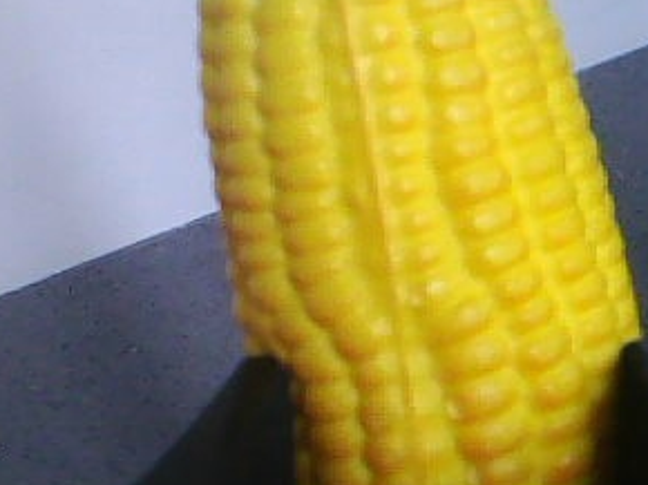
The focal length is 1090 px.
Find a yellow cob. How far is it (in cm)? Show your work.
Location: (418, 215)
Edge pixels: (227, 225), (600, 168)
Size in the image = sqrt((600 - 227)**2 + (225 - 168)**2) = 377 px
Actual size ~ 4.0 cm
Distance = focal length * actual size / size in the image = 1090 * 4.0 / 377 = 11.6 cm
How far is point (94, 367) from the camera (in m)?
0.582
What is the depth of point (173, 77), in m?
0.599
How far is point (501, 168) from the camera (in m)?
0.108
